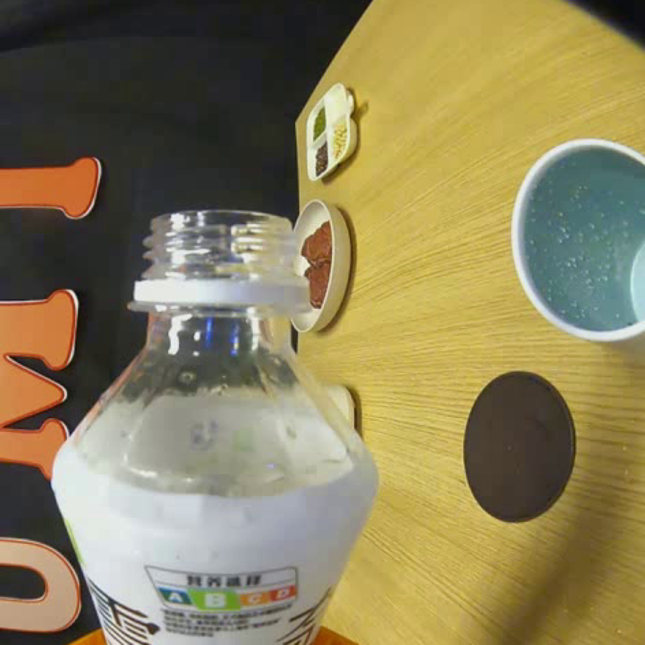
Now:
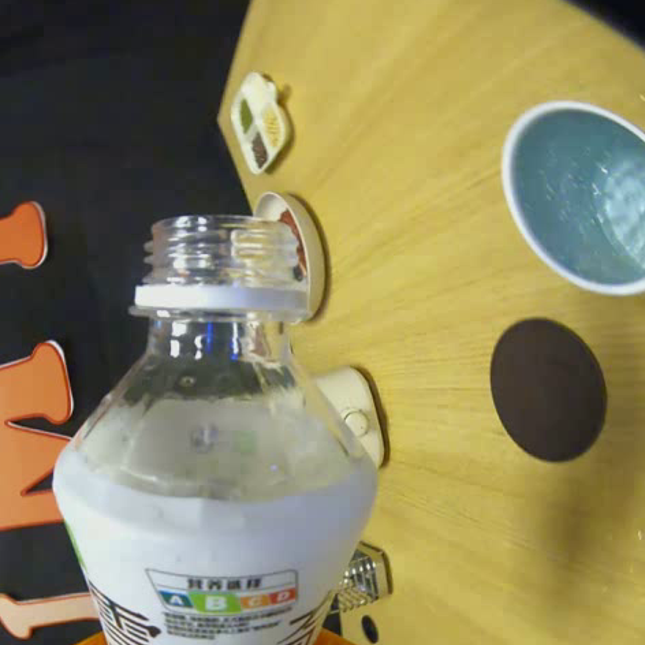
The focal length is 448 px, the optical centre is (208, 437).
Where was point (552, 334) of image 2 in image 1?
[537, 391]
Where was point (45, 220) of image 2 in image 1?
[101, 178]
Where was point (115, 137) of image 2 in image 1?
[196, 114]
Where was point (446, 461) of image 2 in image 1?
[403, 497]
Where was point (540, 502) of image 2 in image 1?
[479, 557]
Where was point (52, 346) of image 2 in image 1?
[69, 295]
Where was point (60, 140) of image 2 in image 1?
[144, 105]
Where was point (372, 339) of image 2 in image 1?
[370, 363]
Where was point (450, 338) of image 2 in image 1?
[440, 376]
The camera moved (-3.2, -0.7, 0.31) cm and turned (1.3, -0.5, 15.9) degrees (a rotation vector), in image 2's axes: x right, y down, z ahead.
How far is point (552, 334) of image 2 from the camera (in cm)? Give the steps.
Same point in image 1: (537, 391)
Lens distortion: too large to triangulate
Depth ≈ 22.0 cm
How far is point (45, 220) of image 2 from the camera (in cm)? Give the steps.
Same point in image 1: (101, 178)
Lens distortion: too large to triangulate
Depth ≈ 66.8 cm
